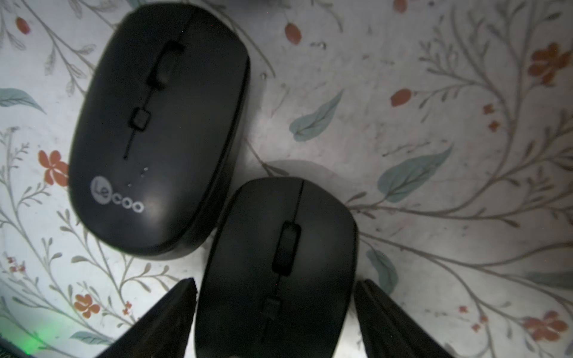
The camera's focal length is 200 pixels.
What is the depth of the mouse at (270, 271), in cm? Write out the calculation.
True span ≈ 5.6 cm
Edges: (207, 262), (353, 283)
Span in pixels = √((353 - 207)² + (283 - 262)²) = 148 px
Depth = focal length × true span / span in pixels = 200 × 5.6 / 148 = 7.6 cm
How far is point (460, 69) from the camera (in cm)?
7.6
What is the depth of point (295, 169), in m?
0.090
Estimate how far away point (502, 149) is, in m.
0.079
